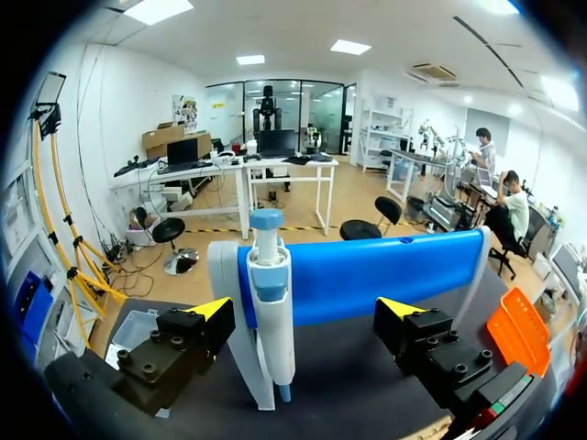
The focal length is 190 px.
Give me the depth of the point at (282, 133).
176.1 cm
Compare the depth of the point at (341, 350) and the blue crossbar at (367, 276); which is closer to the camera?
The blue crossbar at (367, 276)
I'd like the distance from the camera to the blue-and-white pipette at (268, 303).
9.9 cm
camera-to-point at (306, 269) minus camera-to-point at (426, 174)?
-434.1 cm
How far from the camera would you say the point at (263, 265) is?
9.9 cm
